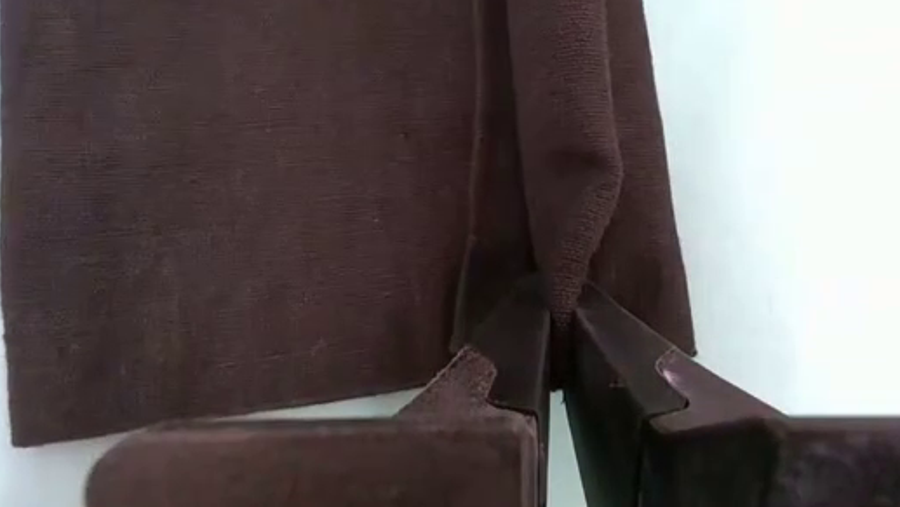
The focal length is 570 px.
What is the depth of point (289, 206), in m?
0.120
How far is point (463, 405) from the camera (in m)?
0.061
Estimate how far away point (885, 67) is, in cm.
13.4
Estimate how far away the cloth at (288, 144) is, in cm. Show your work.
Actual span ≈ 13.7 cm
Edges: (2, 167), (659, 115)
Apparent span = sqrt((659 - 2)^2 + (167 - 115)^2) = 659 px
Depth = focal length * actual span / apparent span = 570 * 13.7 / 659 = 11.8 cm
